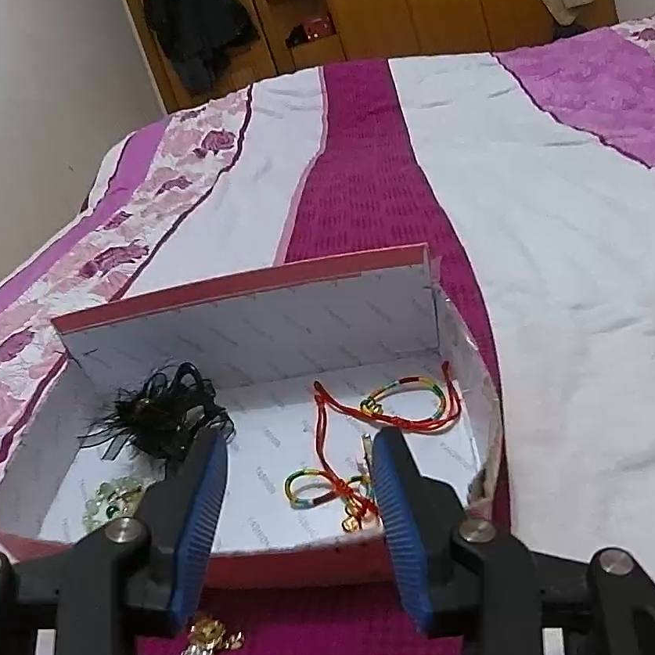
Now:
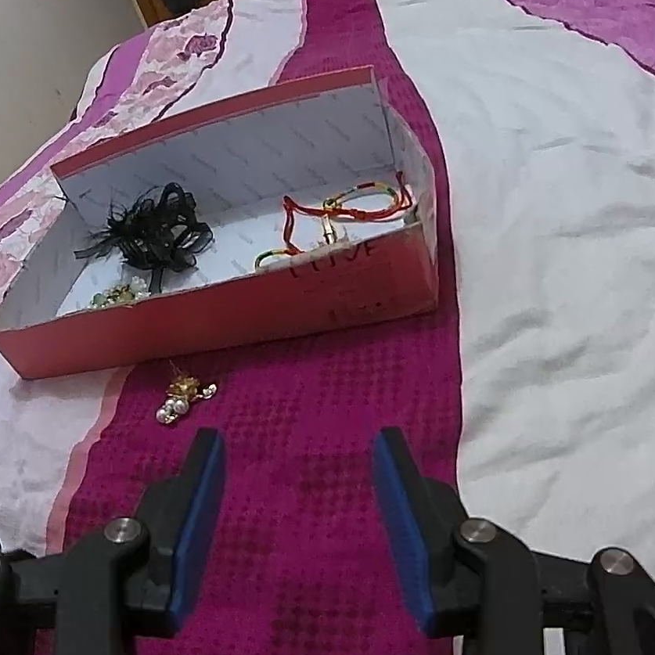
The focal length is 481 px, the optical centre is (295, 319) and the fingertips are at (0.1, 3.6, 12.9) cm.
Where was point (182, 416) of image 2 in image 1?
out of view
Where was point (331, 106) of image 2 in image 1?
[373, 286]
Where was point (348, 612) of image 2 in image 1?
out of view
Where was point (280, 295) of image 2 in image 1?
[319, 564]
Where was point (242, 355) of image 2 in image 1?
[271, 605]
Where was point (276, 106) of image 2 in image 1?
[310, 284]
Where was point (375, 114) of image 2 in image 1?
[423, 298]
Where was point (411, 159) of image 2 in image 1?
[464, 361]
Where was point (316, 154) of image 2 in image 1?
[352, 334]
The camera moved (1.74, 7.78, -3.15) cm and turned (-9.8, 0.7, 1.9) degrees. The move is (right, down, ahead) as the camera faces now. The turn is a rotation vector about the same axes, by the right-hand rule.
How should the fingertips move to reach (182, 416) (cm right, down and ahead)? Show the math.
Match in image 1: out of view, so can't triangulate
Depth ≈ 22.4 cm
Right of the camera ≈ -5.4 cm
Down from the camera ≈ 4.7 cm
From the fingertips = (right, down, depth) - fingertips = (-5.4, 4.7, 22.4) - (0.1, 3.6, 12.9) = (-5.5, 1.1, 9.5) cm
Would the fingertips close on that exact spot? no
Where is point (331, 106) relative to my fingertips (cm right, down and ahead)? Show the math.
Match in image 1: (373, 286)
Lens distortion: too large to triangulate
Depth ≈ 30.6 cm
Right of the camera ≈ 2.5 cm
Down from the camera ≈ -14.7 cm
From the fingertips = (right, down, depth) - fingertips = (2.5, -14.7, 30.6) - (0.1, 3.6, 12.9) = (2.4, -18.3, 17.7) cm
Would the fingertips close on that exact spot? no
